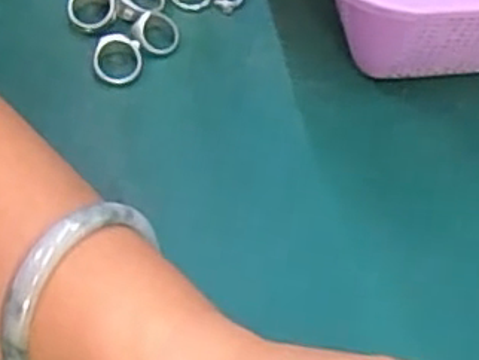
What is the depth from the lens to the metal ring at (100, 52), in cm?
40.3
